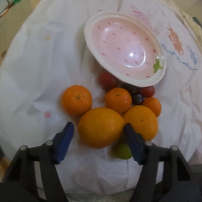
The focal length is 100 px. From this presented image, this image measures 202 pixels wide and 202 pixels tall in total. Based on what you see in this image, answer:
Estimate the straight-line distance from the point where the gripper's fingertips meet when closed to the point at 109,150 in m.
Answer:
0.052

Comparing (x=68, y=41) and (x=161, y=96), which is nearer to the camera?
(x=68, y=41)

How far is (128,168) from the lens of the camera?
14.1 cm

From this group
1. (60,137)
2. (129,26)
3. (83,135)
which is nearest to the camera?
(60,137)

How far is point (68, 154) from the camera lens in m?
0.117

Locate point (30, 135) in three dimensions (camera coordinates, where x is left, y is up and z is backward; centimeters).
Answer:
(10.1, -4.9, -10.3)

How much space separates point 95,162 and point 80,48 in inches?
7.57

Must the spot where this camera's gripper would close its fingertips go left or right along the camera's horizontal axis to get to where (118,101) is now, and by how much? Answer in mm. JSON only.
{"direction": "right", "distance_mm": 29}

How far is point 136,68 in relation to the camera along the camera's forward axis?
0.186 metres

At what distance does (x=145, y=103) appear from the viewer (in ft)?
0.523

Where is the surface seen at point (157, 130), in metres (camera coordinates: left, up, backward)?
(-0.089, -0.046, -0.127)

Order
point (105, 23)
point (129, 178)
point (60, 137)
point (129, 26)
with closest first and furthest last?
point (60, 137)
point (129, 178)
point (105, 23)
point (129, 26)

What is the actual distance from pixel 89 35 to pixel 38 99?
136 mm

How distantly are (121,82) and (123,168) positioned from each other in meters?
0.156

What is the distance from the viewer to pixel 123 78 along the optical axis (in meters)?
0.147

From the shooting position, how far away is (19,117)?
0.102 metres

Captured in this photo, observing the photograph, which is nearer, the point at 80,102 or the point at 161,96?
the point at 80,102

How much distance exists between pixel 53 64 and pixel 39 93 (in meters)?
0.048

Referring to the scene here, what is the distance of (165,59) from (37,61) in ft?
0.895

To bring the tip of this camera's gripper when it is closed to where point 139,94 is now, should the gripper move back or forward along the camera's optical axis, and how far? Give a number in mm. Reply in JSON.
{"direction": "forward", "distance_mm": 37}

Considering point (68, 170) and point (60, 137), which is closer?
point (60, 137)

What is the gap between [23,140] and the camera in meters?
0.098

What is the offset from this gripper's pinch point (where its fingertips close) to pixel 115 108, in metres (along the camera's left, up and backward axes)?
(-0.026, 0.022, -0.010)

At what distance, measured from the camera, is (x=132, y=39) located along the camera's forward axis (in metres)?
0.192

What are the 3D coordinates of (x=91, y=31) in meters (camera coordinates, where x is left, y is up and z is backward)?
(0.017, 0.131, -0.146)

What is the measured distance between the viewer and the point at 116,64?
6.69 inches

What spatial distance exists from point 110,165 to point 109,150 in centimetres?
2.9
